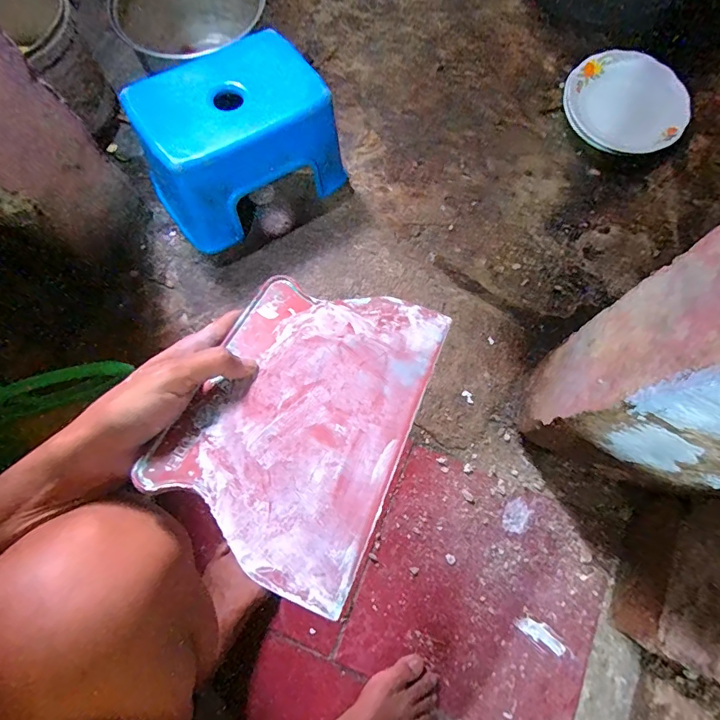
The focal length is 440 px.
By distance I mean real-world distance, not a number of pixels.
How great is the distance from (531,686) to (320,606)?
0.490 metres

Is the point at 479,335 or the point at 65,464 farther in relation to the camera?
the point at 479,335

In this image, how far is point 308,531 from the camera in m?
0.242

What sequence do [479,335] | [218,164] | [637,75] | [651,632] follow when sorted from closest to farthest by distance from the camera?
[651,632] → [218,164] → [479,335] → [637,75]

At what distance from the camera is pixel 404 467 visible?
2.018ft

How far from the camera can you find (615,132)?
780 mm

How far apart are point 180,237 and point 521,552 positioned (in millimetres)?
692

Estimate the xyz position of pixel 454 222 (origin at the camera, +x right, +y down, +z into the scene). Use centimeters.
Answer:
(16.1, -23.4, 74.0)

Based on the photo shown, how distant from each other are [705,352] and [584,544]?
40.7 centimetres

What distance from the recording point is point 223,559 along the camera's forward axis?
0.574 meters

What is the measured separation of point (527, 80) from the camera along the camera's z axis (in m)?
0.822

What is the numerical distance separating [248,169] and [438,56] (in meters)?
0.494

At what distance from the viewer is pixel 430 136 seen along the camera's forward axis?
2.598ft

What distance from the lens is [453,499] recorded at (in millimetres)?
604

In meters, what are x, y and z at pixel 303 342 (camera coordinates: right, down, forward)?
(-0.040, -0.012, 0.312)

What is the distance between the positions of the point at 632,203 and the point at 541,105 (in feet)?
0.815

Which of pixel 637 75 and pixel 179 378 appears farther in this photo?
pixel 637 75

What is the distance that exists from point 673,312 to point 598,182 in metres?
0.577

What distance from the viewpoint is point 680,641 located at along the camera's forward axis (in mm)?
448

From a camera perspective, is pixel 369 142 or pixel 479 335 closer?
pixel 479 335

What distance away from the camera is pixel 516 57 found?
841 millimetres

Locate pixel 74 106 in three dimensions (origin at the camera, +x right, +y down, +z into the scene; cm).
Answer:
(-48.6, -43.2, 74.2)

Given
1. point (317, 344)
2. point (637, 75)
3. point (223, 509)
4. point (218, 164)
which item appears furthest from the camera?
point (637, 75)
